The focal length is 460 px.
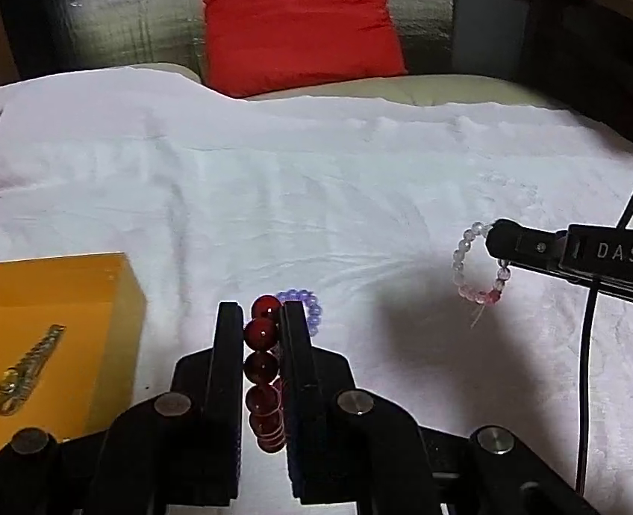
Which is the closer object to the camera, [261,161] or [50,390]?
[50,390]

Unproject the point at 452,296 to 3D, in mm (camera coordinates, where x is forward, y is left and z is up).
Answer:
(396, -121, -36)

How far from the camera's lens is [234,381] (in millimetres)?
91

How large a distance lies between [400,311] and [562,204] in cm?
25.9

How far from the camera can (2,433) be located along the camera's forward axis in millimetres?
296

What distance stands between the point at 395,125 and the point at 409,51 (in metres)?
0.58

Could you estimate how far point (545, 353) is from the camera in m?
0.35

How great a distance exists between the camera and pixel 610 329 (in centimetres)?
35.6

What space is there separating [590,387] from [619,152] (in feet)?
1.38

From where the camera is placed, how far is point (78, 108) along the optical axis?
0.65m

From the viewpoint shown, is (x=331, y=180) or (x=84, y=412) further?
(x=331, y=180)

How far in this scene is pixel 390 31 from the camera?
86.6cm

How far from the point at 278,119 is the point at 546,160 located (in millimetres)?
393

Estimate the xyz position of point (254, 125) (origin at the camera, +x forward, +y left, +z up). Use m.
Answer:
(0.658, 0.091, 0.196)

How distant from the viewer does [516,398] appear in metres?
0.32

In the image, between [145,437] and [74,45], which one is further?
[74,45]

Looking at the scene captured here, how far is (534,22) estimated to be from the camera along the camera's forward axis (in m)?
1.01
